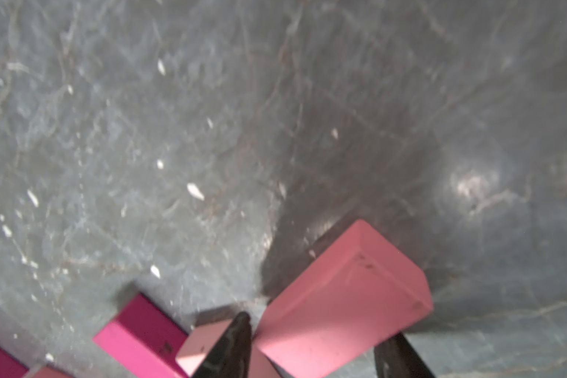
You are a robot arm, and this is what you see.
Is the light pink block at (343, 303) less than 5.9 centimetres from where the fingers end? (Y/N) Y
